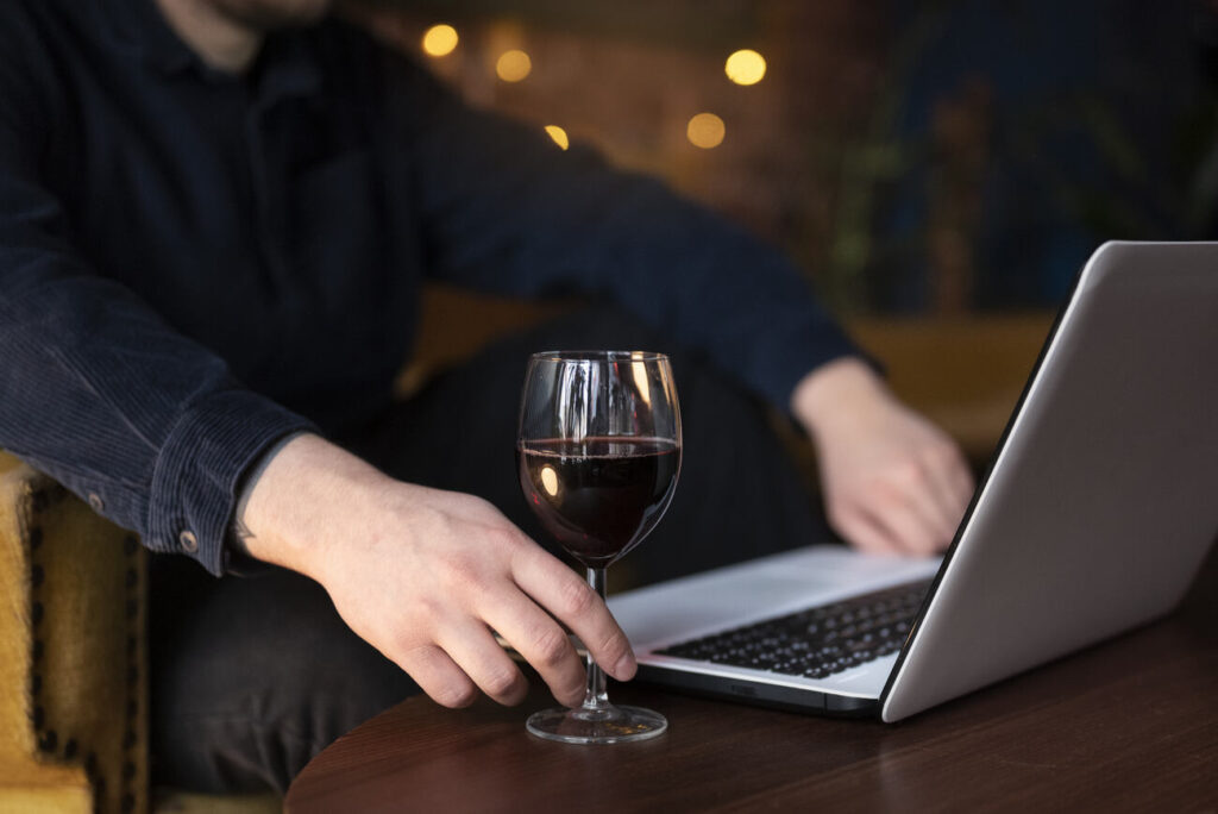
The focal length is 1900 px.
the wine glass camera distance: 85.5 cm
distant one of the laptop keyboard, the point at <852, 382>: The point at <852, 382>
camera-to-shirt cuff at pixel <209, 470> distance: 91.5 cm
